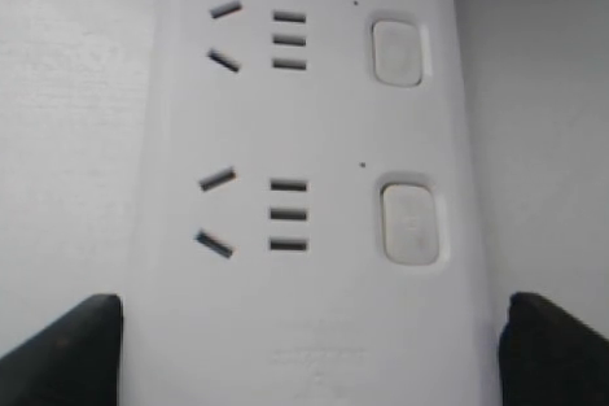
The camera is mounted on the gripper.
I want to touch the switches near <410, 222>. How should I move, in my own frame? In centimetres, please. Positive means left and up and forward.
-1.7, +2.4, +1.1

